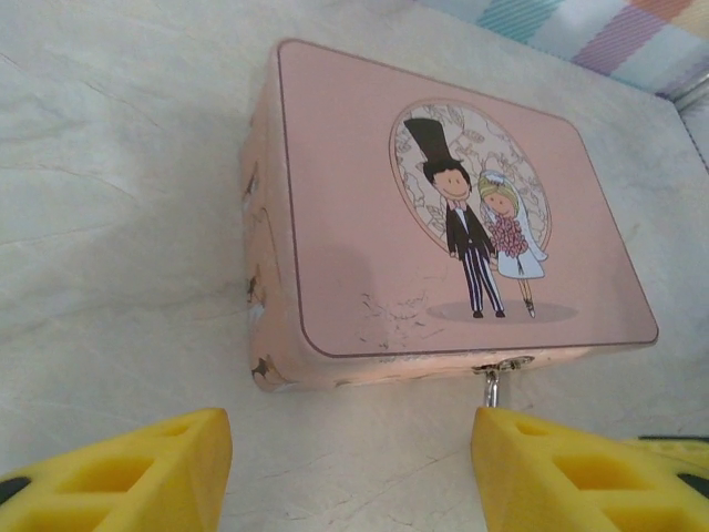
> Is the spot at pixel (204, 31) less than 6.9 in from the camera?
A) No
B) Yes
A
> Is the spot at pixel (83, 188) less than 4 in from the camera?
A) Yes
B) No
B
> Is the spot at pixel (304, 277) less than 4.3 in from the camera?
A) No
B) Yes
A
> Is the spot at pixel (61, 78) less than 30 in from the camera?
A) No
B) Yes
B
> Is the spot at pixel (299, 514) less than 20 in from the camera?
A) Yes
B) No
A
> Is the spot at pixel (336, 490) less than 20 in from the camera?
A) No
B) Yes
B
